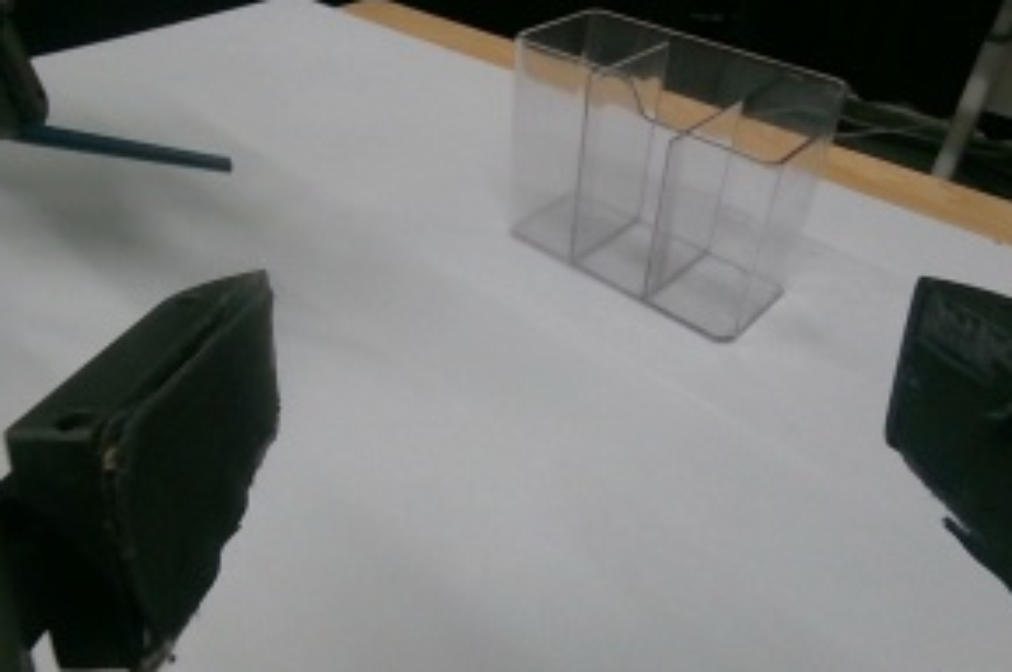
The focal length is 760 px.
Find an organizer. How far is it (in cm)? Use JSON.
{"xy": [618, 89], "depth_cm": 30.3}
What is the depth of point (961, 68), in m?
1.93
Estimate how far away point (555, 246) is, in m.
0.37
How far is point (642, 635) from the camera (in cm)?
21.8
